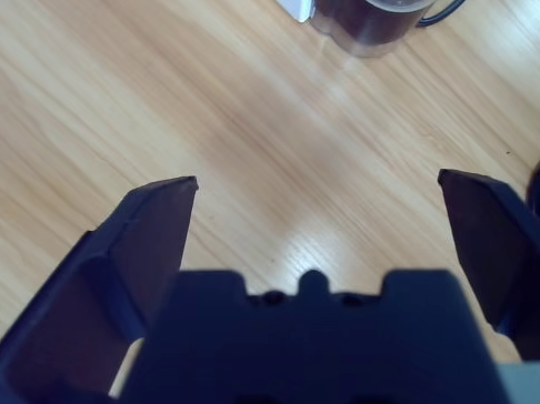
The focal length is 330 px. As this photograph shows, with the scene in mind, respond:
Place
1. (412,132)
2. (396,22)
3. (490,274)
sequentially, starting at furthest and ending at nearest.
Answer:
(412,132)
(396,22)
(490,274)

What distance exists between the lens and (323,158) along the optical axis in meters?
0.27

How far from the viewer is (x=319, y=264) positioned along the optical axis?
26.9 cm

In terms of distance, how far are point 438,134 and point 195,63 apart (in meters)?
0.21

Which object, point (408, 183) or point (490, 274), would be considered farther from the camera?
point (408, 183)

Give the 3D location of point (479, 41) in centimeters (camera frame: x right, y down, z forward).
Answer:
(18.1, -14.0, 26.2)

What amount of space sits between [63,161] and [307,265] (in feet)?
0.67

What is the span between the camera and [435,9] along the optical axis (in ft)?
0.86

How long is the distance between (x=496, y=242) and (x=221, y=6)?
26.8 cm

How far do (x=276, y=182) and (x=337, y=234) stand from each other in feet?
0.22

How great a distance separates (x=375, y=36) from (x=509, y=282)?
21.1cm

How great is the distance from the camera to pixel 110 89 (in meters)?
0.27

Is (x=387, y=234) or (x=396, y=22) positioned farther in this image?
(x=387, y=234)

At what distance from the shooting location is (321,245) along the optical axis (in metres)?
0.27

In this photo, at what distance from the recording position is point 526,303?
0.07 metres

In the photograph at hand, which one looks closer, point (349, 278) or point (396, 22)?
point (396, 22)

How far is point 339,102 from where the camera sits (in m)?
0.27

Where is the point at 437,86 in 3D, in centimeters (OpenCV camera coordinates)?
(14.2, -9.9, 26.3)

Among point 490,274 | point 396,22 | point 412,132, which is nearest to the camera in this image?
point 490,274

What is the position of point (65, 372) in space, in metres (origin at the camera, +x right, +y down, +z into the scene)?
(-0.039, 0.033, 0.069)

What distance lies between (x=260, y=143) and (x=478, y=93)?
192mm

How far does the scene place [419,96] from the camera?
26.4cm

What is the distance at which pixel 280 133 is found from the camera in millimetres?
268
